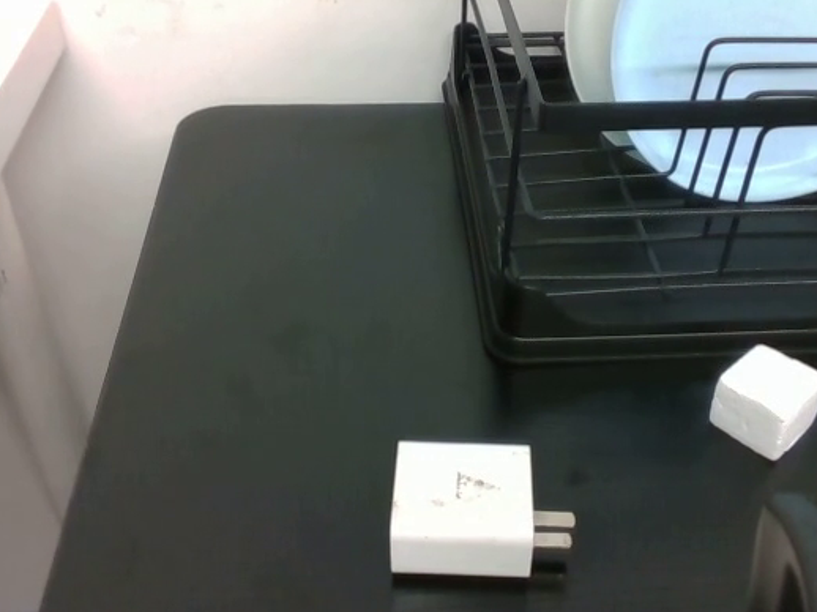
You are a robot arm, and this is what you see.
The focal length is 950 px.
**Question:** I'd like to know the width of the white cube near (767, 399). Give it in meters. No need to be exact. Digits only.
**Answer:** 0.04

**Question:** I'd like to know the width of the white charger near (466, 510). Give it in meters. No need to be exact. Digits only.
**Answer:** 0.07

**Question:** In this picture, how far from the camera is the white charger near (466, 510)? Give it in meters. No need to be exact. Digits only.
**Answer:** 0.36

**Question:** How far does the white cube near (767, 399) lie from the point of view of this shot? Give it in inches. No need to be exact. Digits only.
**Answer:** 16

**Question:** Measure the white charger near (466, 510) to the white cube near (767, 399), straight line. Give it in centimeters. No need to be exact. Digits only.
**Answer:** 15

